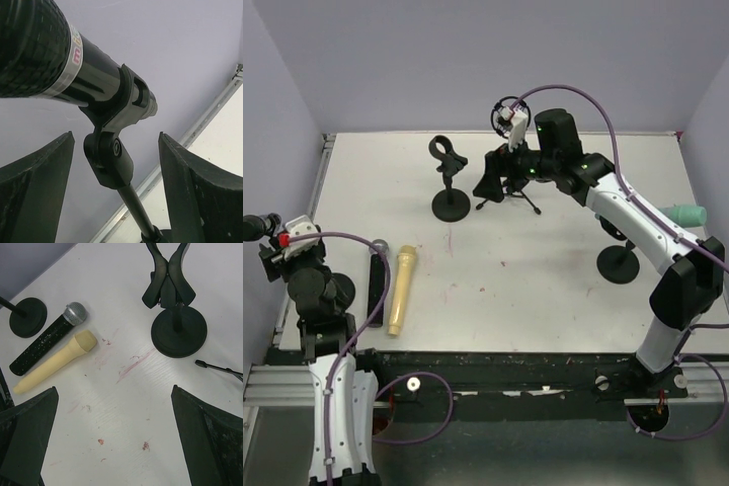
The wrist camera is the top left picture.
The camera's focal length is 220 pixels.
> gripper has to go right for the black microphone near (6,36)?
no
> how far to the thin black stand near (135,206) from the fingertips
6.6 cm, roughly.
